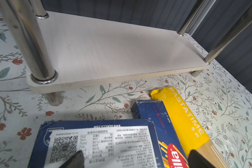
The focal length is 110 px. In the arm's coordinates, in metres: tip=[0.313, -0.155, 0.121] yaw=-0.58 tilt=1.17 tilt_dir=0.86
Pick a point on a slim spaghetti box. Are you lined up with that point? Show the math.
Slim spaghetti box: pixel (158, 118)
Where the gripper would land if lowered straight down: (126, 163)
Error right in the picture: about 0.071 m
Error up in the picture: about 0.080 m
Picture right, in the arm's axes = (cos(yaw), sin(yaw)) = (cos(-0.58), sin(-0.58)) = (0.836, -0.548)
Picture up, in the arm's axes = (-sin(yaw), cos(yaw)) = (0.548, 0.836)
Move = error right * picture right + error up * picture up = 0.071 * (0.836, -0.548) + 0.080 * (0.548, 0.836) = (0.103, 0.028) m
Goal = tip + move = (0.313, -0.155) + (0.103, 0.028) = (0.416, -0.127) m
Distance to move = sqrt(0.103^2 + 0.028^2) = 0.107 m
Lined up (within 0.02 m)? 0.107 >= 0.02, so no
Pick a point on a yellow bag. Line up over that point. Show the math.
Yellow bag: pixel (183, 115)
Where the gripper would land if lowered straight down: (126, 163)
Error right in the picture: about 0.148 m
Error up in the picture: about 0.106 m
Picture right, in the arm's axes = (cos(yaw), sin(yaw)) = (cos(-0.58), sin(-0.58)) = (0.836, -0.548)
Picture up, in the arm's axes = (-sin(yaw), cos(yaw)) = (0.548, 0.836)
Move = error right * picture right + error up * picture up = 0.148 * (0.836, -0.548) + 0.106 * (0.548, 0.836) = (0.182, 0.008) m
Goal = tip + move = (0.313, -0.155) + (0.182, 0.008) = (0.495, -0.147) m
Distance to move = sqrt(0.182^2 + 0.008^2) = 0.182 m
Lined up before the move (within 0.02 m)? 0.182 >= 0.02, so no
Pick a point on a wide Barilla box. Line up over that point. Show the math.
Wide Barilla box: pixel (99, 153)
Where the gripper would land if lowered straight down: (126, 163)
Error right in the picture: about -0.030 m
Error up in the picture: about 0.008 m
Picture right, in the arm's axes = (cos(yaw), sin(yaw)) = (cos(-0.58), sin(-0.58)) = (0.836, -0.548)
Picture up, in the arm's axes = (-sin(yaw), cos(yaw)) = (0.548, 0.836)
Move = error right * picture right + error up * picture up = -0.030 * (0.836, -0.548) + 0.008 * (0.548, 0.836) = (-0.021, 0.023) m
Goal = tip + move = (0.313, -0.155) + (-0.021, 0.023) = (0.292, -0.132) m
Distance to move = sqrt((-0.021)^2 + 0.023^2) = 0.031 m
Lined up before the move (within 0.02 m)? 0.031 >= 0.02, so no
